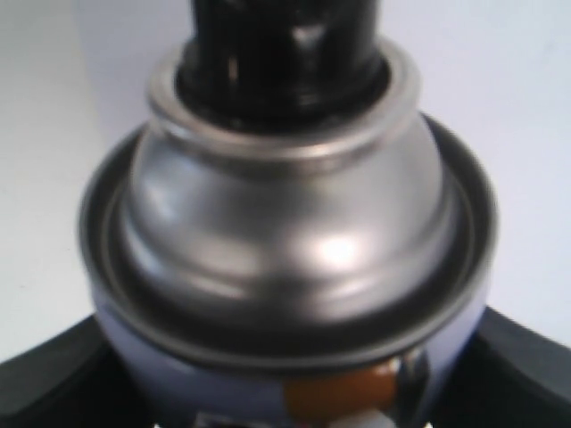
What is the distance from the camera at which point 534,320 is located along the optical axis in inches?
8.18

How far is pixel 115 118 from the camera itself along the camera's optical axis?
0.19 metres

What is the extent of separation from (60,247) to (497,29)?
0.21 metres

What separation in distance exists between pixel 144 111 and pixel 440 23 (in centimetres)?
12.7

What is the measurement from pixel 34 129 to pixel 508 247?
215 mm

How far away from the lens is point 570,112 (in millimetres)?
187

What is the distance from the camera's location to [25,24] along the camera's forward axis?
18.0 centimetres

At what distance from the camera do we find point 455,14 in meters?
0.18

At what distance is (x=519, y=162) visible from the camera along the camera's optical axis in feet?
0.63

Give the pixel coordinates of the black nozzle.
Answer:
(281, 45)

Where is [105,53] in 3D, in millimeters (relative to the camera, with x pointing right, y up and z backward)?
(-73, 58, -182)

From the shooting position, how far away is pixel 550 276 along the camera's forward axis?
20.3 centimetres

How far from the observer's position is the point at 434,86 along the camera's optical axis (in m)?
0.18

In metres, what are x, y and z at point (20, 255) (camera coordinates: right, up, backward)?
(-0.120, -0.028, -0.203)

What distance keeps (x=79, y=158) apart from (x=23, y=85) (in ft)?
0.12
